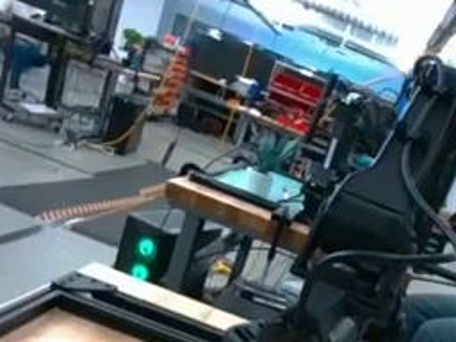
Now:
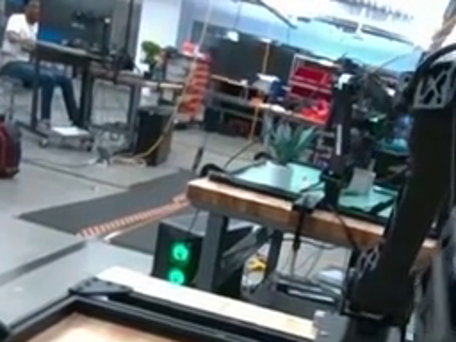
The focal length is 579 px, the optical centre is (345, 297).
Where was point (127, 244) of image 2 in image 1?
[88, 233]
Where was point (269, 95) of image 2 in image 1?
[247, 98]
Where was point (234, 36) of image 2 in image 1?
[216, 34]
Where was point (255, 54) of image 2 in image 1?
[237, 55]
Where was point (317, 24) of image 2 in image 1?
[301, 33]
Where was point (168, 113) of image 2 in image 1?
[143, 103]
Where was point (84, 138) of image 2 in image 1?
[52, 117]
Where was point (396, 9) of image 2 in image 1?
[381, 30]
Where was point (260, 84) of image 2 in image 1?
[239, 86]
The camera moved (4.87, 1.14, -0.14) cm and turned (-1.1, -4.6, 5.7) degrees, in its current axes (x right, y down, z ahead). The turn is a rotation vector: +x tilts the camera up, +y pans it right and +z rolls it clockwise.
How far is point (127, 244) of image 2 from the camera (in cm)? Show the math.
Match in image 1: (88, 233)
Lens distortion: small
Corrected for the turn = (88, 233) rotated by (1.1, 4.6, -5.7) degrees = (136, 247)
Disparity in x = 136 - 127 = 9 px, too small to triangulate
Depth by eye ≈ 338.1 cm
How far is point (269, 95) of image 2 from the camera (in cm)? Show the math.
Match in image 1: (247, 98)
Lens distortion: small
Corrected for the turn = (247, 98) rotated by (1.1, 4.6, -5.7) degrees = (274, 96)
Disparity in x = 274 - 269 = 5 px, too small to triangulate
Depth by eye ≈ 477.9 cm
